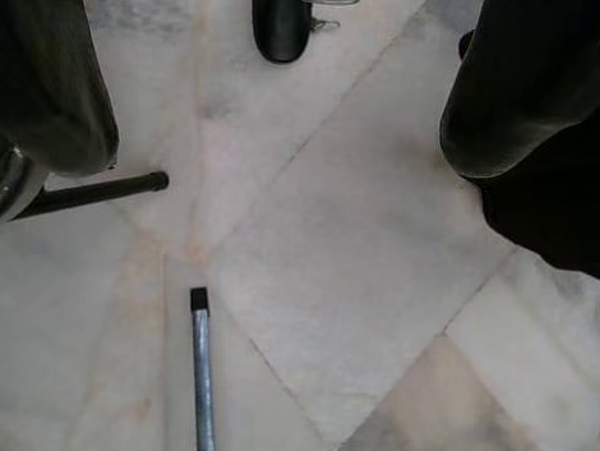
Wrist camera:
The spot at column 218, row 268 is at a depth of 64.4 centimeters.
Of the two, the marble floor @ column 285, row 307 and the spot at column 58, row 150, the farther is the marble floor @ column 285, row 307.
Between the spot at column 250, row 272 and the marble floor @ column 285, row 307, the distance is 6.4 centimeters.
A string stretched from the spot at column 195, row 258 to the spot at column 218, row 268 would measure 3.2 centimeters.
Ranking the spot at column 161, row 180 and the spot at column 538, row 275 by depth, the farther comes out as the spot at column 538, row 275.
